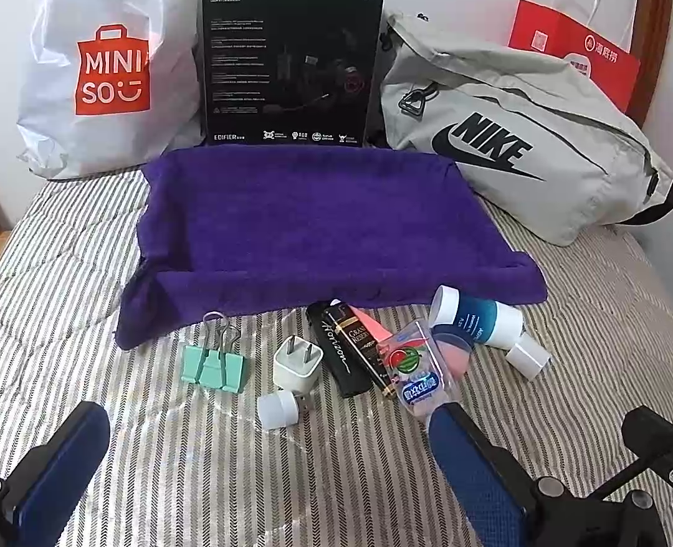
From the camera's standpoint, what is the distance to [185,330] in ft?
0.890

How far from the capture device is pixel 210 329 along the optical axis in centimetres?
27.5

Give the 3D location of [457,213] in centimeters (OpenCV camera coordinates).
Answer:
(13.7, -6.7, 41.3)

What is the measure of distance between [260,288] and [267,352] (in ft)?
0.156

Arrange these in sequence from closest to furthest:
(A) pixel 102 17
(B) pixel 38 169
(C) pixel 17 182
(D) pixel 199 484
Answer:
1. (D) pixel 199 484
2. (A) pixel 102 17
3. (B) pixel 38 169
4. (C) pixel 17 182

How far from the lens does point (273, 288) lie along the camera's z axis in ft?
0.914

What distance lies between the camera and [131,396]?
0.738 ft

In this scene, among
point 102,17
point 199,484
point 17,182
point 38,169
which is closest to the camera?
point 199,484

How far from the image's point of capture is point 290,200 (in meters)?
0.395

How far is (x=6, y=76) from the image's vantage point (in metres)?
0.384

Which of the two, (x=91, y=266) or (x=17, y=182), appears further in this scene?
(x=17, y=182)

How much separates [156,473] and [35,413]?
0.107 m

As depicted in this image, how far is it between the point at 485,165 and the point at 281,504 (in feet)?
1.347

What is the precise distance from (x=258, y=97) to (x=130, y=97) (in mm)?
160

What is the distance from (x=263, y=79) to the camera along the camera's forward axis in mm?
419

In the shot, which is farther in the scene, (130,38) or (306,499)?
(130,38)

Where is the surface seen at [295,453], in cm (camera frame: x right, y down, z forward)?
(-2.3, 11.2, 21.8)

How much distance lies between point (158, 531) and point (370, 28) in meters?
0.520

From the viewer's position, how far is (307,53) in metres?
0.405

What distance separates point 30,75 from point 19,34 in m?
0.192

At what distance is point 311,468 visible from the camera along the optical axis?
21.3 cm

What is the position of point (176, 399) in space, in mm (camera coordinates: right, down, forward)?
(-106, 85, 231)
